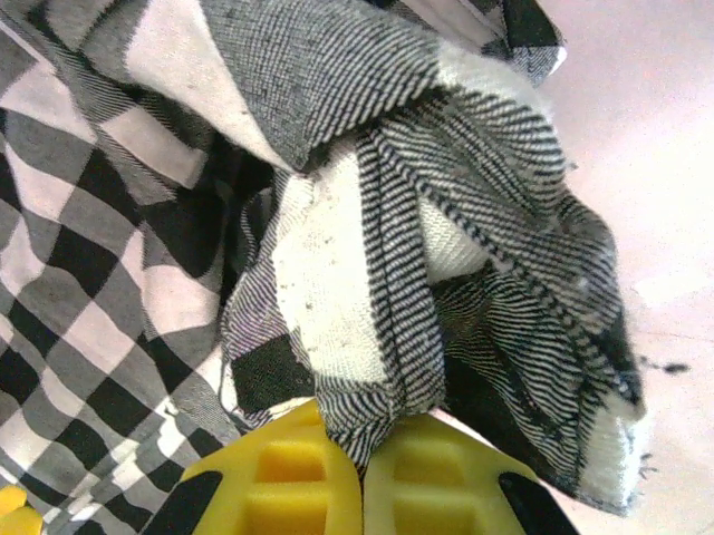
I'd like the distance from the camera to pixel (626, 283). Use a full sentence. The depth at pixel (626, 283) is 19.7 cm.
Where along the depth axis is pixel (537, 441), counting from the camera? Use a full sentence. The depth at pixel (537, 441) is 7.7 cm.
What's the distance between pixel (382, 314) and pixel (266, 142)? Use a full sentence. Pixel (382, 314) and pixel (266, 142) sit about 3.2 cm from each other.
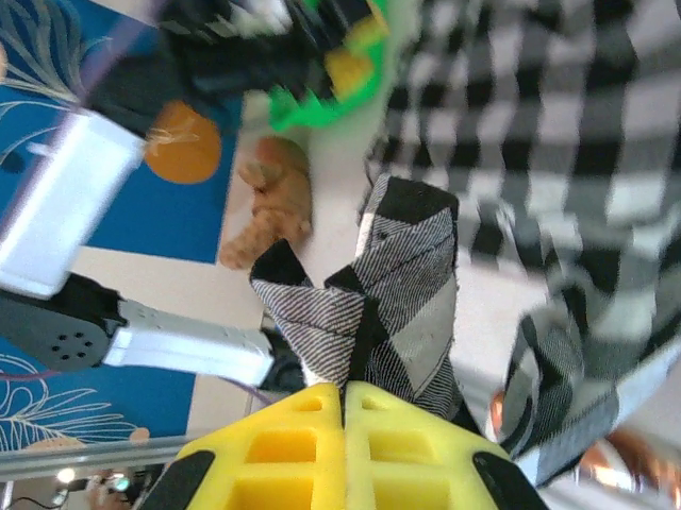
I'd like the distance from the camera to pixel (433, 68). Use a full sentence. The depth at pixel (433, 68) is 58.5 cm.
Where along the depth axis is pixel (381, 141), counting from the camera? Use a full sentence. The depth at pixel (381, 141) is 65.8 cm.
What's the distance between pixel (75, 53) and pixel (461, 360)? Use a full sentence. Pixel (75, 53) and pixel (461, 360) sit about 76.0 cm from each other.
